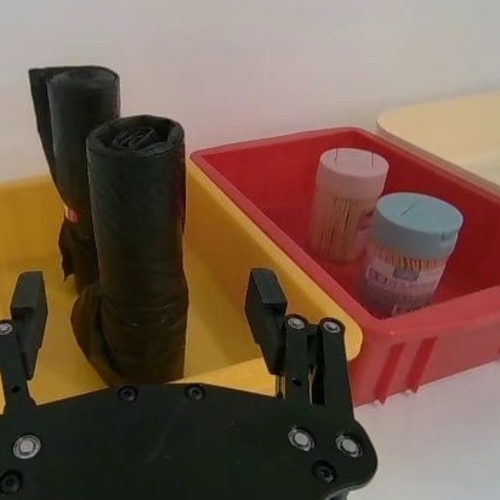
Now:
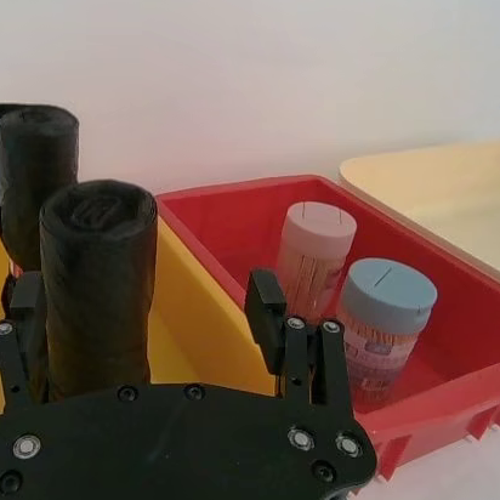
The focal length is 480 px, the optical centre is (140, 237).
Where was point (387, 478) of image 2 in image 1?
[414, 389]
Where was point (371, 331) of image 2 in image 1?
[398, 258]
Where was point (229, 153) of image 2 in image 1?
[267, 109]
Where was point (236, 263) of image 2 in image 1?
[276, 214]
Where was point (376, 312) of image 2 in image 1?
[402, 239]
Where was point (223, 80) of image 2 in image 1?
[257, 38]
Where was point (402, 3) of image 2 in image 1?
out of view
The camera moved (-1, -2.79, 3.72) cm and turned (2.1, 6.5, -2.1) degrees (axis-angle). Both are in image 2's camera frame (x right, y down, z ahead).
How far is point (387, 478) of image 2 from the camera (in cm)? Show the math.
Same point in image 1: (414, 389)
Lens distortion: small
Corrected for the turn = (414, 389) rotated by (-2.1, -6.5, 2.1) degrees = (343, 408)
Disparity in y = 408 - 478 = -70 px
Pixels from centre = 408 - 237 = 171 px
Depth = (focal length * move down - pixels from centre * move ahead) / disparity = (480 * (-2.79) - 171 * 3.72) / (-70) = (-1339.2 - 636.12) / (-70) = -1975.32 / (-70) = 28.2 cm
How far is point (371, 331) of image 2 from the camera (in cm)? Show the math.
Same point in image 1: (398, 258)
Lens distortion: small
Corrected for the turn = (398, 258) rotated by (-2.1, -6.5, 2.1) degrees = (331, 282)
Disparity in y = 282 - 331 = -49 px
Pixels from centre = 282 - 237 = 45 px
Depth = (focal length * move down - pixels from centre * move ahead) / disparity = (480 * (-2.79) - 45 * 3.72) / (-49) = (-1339.2 - 167.4) / (-49) = -1506.6 / (-49) = 30.7 cm
